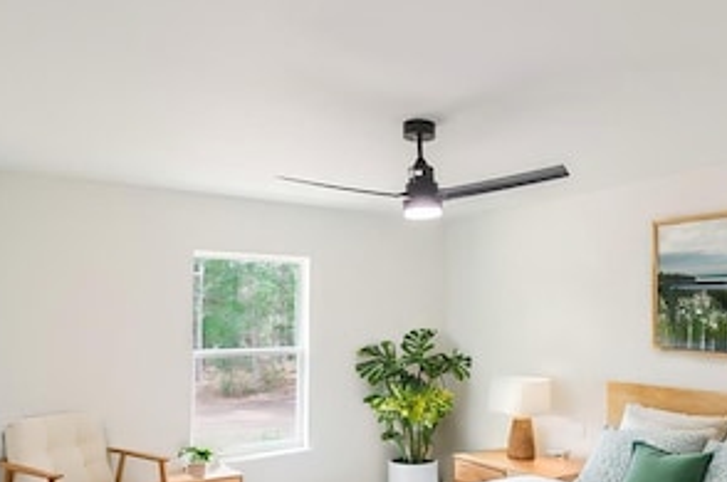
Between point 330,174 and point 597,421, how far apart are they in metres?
2.37

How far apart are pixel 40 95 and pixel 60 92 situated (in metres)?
0.10

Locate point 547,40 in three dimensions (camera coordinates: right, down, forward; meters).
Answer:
(0.60, -0.63, 2.08)

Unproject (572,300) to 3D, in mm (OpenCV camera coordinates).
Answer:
(1491, 430, 4408)

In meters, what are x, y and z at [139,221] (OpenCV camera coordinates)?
(-1.47, -0.10, 4.66)

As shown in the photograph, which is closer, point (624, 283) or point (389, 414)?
point (624, 283)

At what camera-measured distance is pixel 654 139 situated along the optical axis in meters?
3.08

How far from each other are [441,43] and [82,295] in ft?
10.6

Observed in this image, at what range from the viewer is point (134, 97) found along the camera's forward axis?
2819mm

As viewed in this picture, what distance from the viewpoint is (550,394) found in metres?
4.36

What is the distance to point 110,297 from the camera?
4.52 metres

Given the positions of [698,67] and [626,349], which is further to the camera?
[626,349]

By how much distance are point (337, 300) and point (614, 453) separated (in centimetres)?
263

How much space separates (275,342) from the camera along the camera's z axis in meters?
5.21

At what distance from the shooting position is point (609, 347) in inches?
161

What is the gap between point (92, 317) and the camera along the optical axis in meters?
4.45

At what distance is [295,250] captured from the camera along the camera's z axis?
519 cm

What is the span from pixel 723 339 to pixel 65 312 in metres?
4.00

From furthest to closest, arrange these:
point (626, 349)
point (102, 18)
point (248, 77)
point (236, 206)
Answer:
point (236, 206)
point (626, 349)
point (248, 77)
point (102, 18)

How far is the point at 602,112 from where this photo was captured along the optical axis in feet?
8.94

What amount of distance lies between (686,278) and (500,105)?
5.91 ft

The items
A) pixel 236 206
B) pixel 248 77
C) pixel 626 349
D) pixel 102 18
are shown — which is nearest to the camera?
pixel 102 18

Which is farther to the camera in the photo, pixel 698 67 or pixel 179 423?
pixel 179 423
